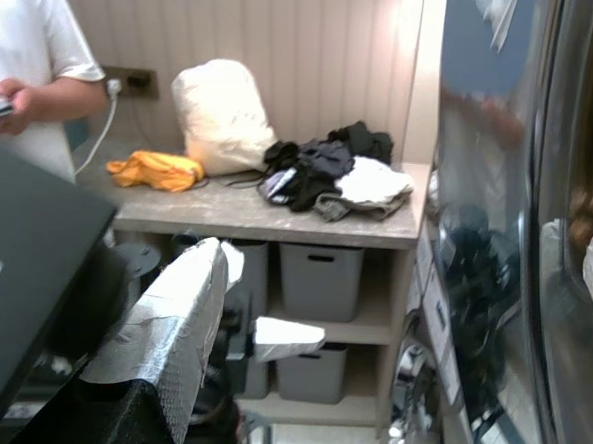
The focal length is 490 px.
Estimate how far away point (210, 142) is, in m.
1.36
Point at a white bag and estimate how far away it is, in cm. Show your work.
Pixel: (221, 114)
Opposite edges: (211, 61), (238, 172)
Apparent span = √((238 - 211)² + (172 - 61)²) = 114 px
Actual span ≈ 32.0 cm
Depth = focal length × actual span / apparent span = 490 × 32.0 / 114 = 137.5 cm
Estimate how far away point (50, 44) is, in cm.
95.3
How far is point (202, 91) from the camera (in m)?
1.34
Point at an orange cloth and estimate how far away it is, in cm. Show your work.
Pixel: (161, 169)
Opposite edges: (106, 166), (204, 175)
Apparent span = √((204 - 106)² + (175 - 166)²) = 98 px
Actual span ≈ 27.2 cm
Depth = focal length × actual span / apparent span = 490 × 27.2 / 98 = 136.0 cm
